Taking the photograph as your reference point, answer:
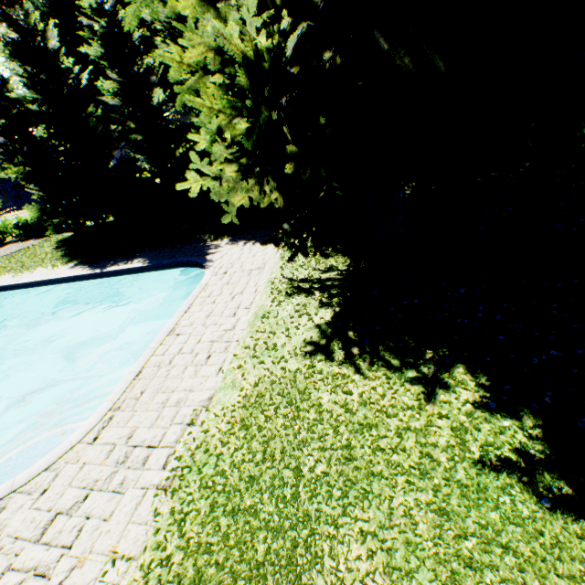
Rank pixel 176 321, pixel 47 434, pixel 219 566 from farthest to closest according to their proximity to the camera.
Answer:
pixel 176 321 > pixel 47 434 > pixel 219 566

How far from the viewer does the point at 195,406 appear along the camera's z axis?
589cm

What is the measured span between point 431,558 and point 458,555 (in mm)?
289

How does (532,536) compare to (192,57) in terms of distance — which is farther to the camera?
(192,57)

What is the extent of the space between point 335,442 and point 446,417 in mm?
1762

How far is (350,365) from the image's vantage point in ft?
19.2

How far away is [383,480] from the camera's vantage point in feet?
13.3

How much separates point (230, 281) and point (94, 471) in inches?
249

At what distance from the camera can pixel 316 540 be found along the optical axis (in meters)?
3.65

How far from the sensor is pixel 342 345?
638 cm

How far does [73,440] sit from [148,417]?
149 centimetres

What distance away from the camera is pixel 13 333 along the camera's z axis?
56.5ft

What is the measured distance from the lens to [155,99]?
60.9 ft

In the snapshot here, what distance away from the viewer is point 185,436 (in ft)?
17.5

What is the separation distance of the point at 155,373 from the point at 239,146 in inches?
234

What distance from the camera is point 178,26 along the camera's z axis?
661 cm

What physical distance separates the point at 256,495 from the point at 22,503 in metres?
4.18

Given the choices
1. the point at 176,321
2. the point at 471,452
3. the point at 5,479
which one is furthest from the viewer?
the point at 176,321

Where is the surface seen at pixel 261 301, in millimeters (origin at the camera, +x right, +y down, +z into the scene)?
(-913, 259, 8719)

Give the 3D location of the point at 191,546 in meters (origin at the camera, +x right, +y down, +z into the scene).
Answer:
(-1.33, 3.34, 3.85)

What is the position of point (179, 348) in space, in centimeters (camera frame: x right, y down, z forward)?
(-295, 147, 764)

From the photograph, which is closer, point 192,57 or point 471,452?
point 471,452
